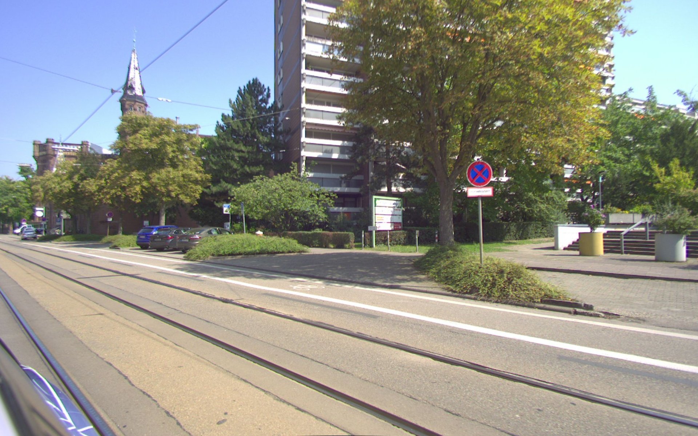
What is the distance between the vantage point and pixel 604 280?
10.2m

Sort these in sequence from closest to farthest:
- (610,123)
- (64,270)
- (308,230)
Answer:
(610,123)
(64,270)
(308,230)

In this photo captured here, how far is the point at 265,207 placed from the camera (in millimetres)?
25950

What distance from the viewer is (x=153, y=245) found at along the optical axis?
22.2 m

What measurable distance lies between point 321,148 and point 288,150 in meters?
4.03

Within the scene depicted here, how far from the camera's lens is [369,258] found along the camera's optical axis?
17227 millimetres

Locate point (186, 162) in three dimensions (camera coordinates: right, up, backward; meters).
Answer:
(-13.93, 4.65, -32.14)

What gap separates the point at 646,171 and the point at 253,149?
30.1 metres

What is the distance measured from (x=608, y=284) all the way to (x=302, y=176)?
2311 cm

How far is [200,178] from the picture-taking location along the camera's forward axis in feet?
104

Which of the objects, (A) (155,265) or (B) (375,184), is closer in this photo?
(A) (155,265)

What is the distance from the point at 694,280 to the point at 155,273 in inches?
664

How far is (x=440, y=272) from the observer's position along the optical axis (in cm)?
1065

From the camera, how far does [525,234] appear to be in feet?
81.8

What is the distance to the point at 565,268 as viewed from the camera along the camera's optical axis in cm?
1201

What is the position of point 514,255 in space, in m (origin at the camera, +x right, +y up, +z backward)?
(8.27, -1.82, -17.51)

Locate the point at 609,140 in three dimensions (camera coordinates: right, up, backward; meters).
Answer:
(8.23, 2.30, -11.24)

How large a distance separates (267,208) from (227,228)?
5.70 m

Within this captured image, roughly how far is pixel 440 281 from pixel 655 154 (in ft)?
89.3

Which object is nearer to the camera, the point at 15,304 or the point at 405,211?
the point at 15,304

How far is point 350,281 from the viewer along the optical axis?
11025 mm

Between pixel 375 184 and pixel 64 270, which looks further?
pixel 375 184

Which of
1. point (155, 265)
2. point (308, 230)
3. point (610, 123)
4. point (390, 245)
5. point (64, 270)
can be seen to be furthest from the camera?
point (308, 230)
